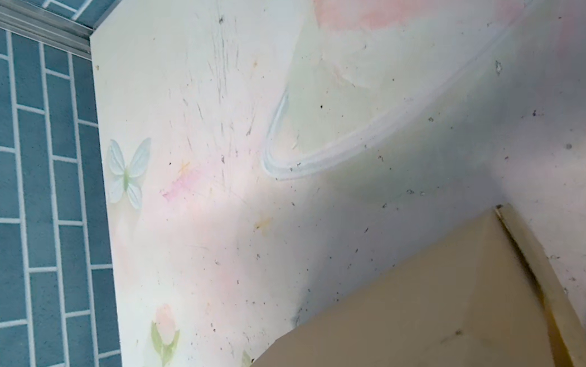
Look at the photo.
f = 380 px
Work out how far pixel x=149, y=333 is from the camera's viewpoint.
About 458 mm
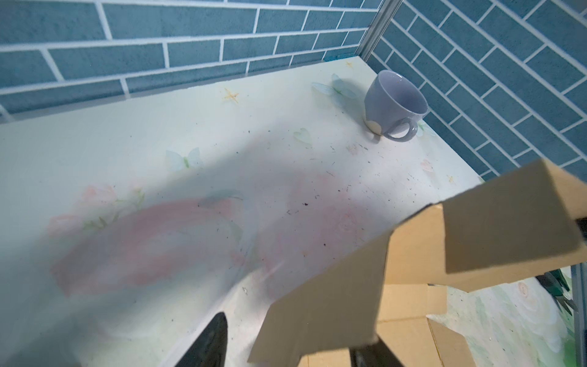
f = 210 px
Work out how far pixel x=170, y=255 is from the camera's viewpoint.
About 215 mm
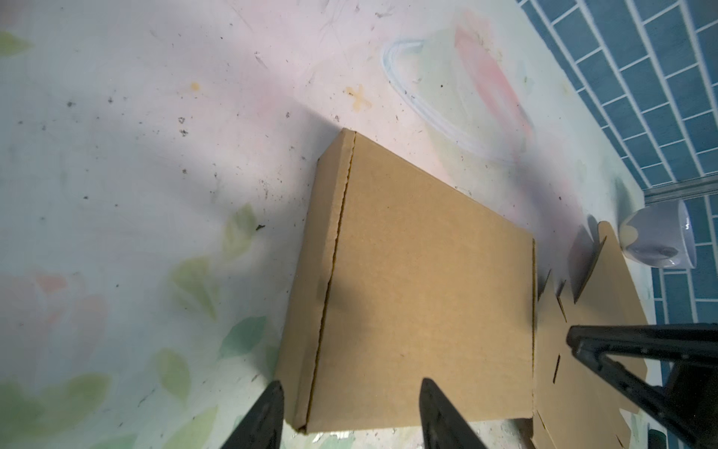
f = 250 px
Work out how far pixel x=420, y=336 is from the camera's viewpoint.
About 146 mm
